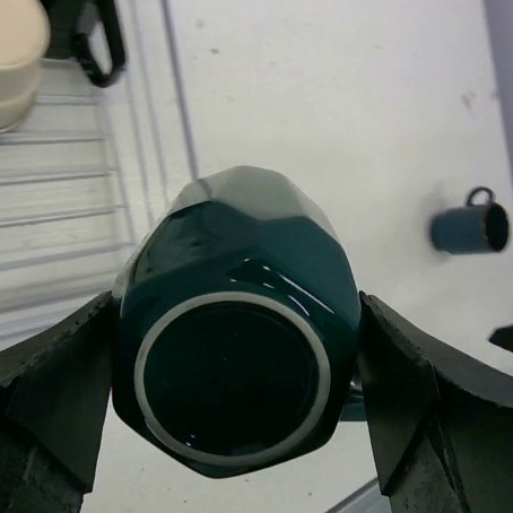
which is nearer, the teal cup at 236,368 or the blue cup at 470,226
teal cup
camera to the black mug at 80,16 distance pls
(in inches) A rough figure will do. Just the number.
12
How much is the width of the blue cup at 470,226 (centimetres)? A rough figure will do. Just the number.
9
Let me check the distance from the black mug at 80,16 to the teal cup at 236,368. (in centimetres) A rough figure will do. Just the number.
29
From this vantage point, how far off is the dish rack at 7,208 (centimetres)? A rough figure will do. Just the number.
32
